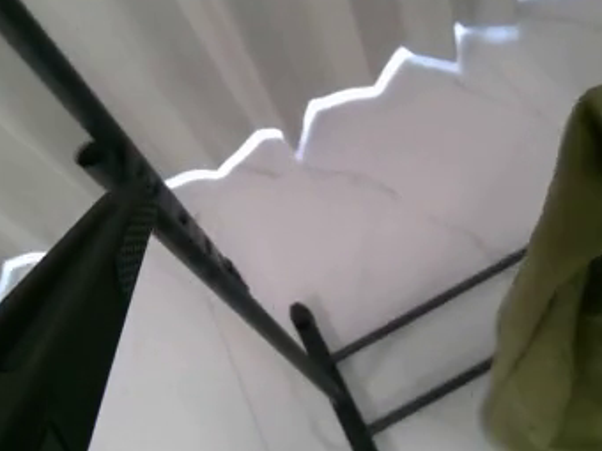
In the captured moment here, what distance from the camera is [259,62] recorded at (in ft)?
3.883

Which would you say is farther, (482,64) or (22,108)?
(482,64)

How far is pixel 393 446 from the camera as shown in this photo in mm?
955

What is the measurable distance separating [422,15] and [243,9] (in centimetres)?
41.4

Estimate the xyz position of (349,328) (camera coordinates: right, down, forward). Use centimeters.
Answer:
(9.4, 19.3, 108.2)

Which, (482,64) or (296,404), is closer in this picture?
(296,404)

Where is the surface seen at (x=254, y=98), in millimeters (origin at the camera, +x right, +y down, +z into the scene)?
(-101, -280, 1261)

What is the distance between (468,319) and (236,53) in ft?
2.241

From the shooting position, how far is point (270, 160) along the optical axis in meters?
1.347

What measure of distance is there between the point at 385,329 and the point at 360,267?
14.5cm

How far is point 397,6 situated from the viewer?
1243 millimetres

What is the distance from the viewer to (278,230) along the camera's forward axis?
124.1cm

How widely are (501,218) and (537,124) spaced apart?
24.5cm

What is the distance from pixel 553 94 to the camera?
47.88 inches

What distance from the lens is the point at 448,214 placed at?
3.731 ft

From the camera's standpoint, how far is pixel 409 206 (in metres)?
1.177

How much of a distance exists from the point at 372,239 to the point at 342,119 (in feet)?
1.108

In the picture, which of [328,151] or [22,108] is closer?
[22,108]

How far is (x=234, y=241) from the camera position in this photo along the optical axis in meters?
1.260

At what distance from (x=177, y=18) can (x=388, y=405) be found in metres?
0.800

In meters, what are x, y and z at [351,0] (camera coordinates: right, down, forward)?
(0.105, -0.460, 1.156)
